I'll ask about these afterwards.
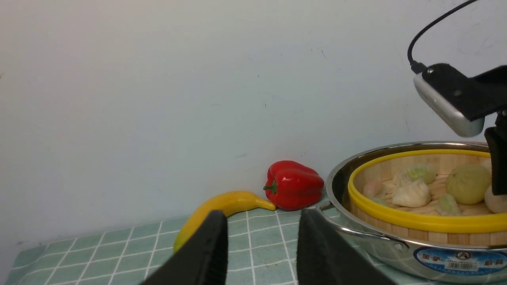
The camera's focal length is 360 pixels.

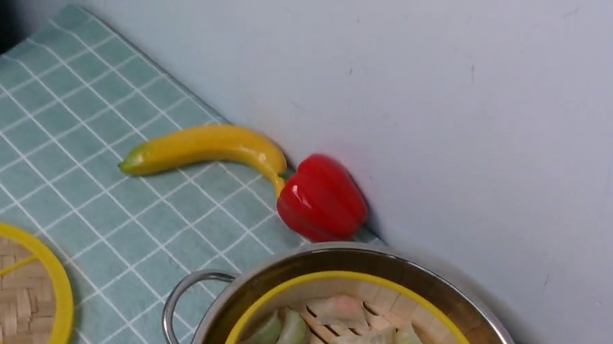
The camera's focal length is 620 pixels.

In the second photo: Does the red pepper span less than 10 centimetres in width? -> yes
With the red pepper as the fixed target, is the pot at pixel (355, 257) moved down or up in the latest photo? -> up
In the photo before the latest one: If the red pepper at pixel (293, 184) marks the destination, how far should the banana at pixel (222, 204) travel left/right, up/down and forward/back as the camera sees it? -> 11.6 centimetres right, 3.8 centimetres up and 3.7 centimetres back
